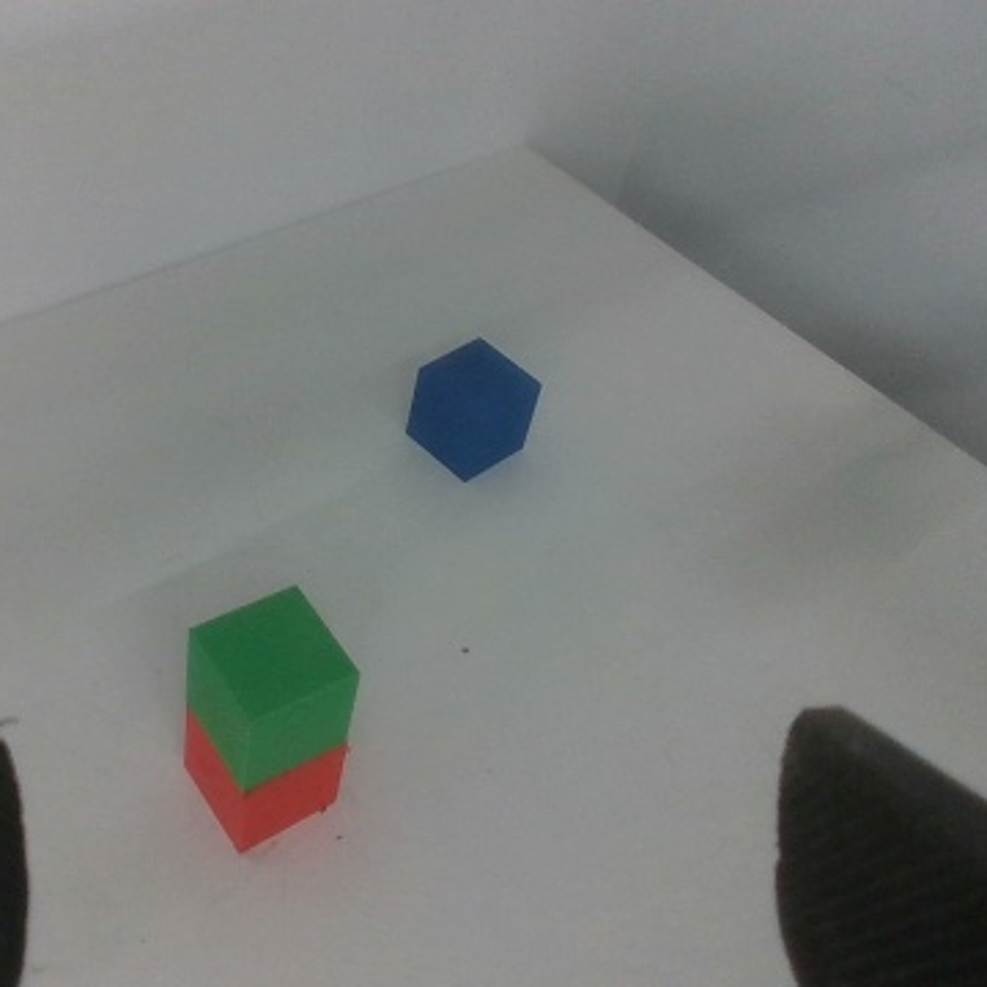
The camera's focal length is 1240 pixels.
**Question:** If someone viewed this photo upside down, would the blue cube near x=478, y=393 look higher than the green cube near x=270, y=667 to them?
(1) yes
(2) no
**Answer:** (2)

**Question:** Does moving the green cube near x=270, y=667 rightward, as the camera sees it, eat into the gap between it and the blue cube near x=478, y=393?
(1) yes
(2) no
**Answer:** (1)

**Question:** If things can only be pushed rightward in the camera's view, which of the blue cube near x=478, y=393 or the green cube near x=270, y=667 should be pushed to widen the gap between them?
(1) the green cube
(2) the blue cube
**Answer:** (2)

